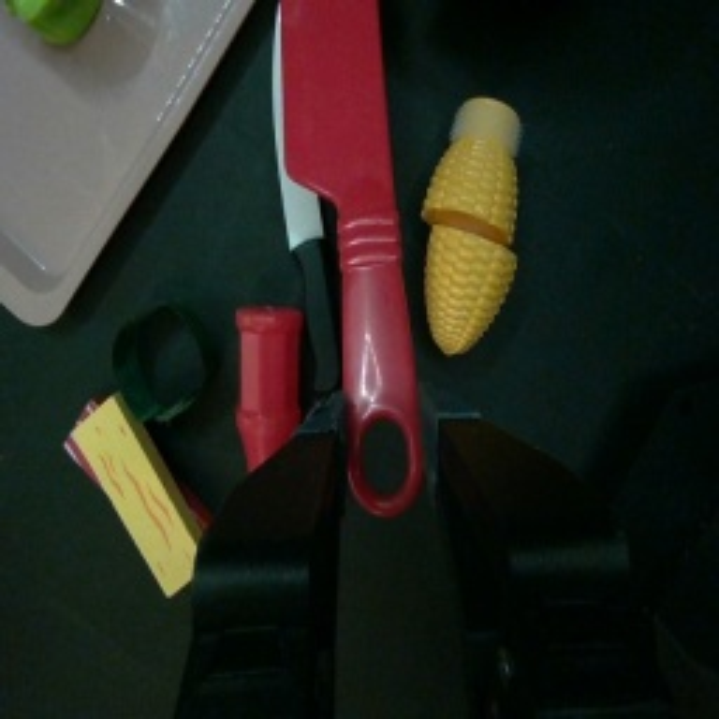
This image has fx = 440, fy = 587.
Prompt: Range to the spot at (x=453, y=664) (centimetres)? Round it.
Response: 22 centimetres or so.

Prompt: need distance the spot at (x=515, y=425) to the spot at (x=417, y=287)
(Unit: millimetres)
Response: Straight line: 66 millimetres.

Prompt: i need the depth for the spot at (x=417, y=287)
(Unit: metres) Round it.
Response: Around 0.20 metres.

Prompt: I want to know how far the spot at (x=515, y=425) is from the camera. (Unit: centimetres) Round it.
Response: It's about 20 centimetres away.

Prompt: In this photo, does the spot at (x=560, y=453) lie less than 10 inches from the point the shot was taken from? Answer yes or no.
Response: yes

